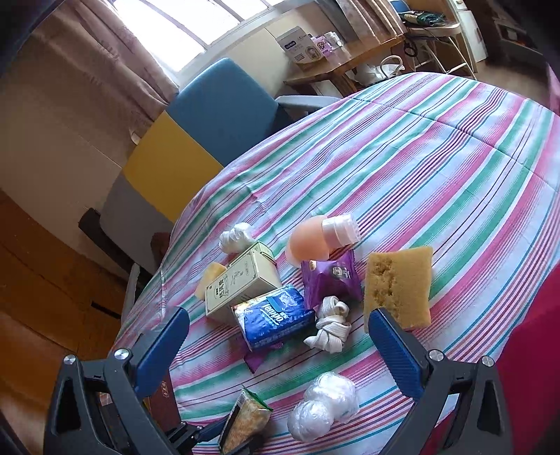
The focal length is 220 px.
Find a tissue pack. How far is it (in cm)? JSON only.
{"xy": [276, 320], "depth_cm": 19.6}
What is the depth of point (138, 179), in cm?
84.9
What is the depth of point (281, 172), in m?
0.42
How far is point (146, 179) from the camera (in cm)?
85.5
